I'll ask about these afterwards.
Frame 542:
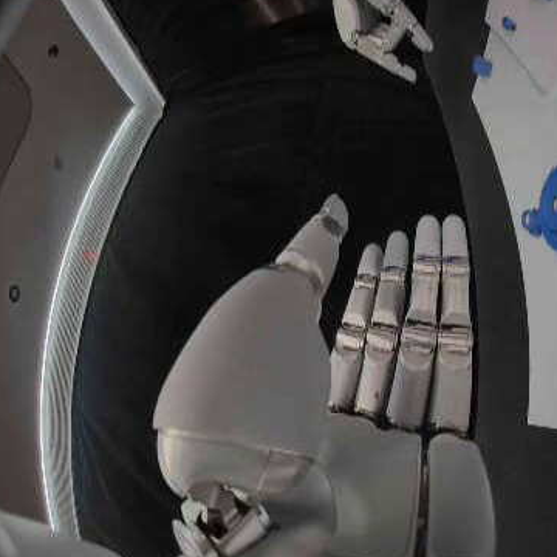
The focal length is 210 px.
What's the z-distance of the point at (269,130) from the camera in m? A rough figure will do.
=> 0.88
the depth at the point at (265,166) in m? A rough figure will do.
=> 0.81
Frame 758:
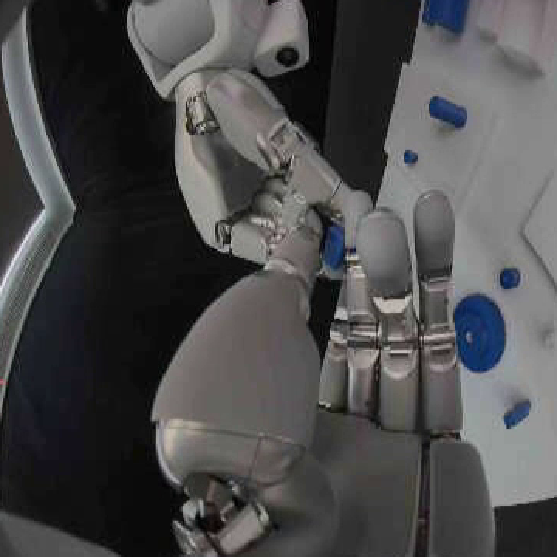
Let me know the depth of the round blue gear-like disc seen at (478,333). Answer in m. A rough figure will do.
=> 0.13
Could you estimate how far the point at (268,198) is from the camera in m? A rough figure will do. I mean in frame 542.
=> 0.75
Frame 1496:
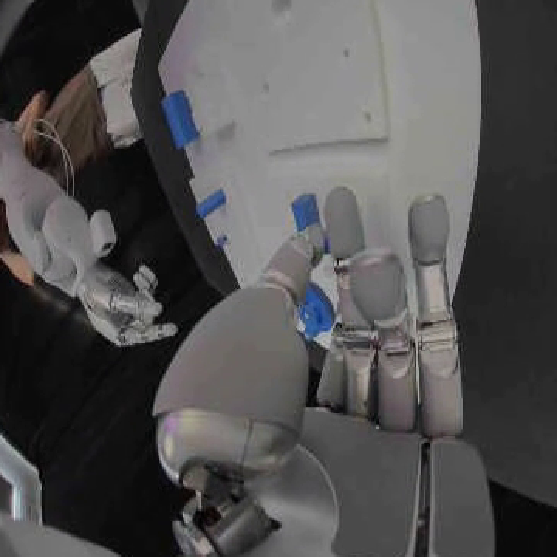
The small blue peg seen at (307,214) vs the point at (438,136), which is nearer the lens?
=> point at (438,136)
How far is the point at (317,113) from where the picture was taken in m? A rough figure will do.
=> 0.12
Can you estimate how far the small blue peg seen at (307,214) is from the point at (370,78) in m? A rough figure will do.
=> 0.09
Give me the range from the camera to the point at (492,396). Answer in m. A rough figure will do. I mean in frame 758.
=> 0.12
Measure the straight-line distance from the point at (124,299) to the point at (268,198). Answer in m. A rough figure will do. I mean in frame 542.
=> 0.65
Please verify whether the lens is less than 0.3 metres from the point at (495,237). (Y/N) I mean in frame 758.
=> Y
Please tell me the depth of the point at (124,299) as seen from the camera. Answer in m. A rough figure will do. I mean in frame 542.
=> 0.75
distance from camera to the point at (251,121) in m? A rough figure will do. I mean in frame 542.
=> 0.94
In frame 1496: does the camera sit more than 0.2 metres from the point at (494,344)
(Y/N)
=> N
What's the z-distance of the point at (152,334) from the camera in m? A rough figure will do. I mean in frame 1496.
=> 0.31
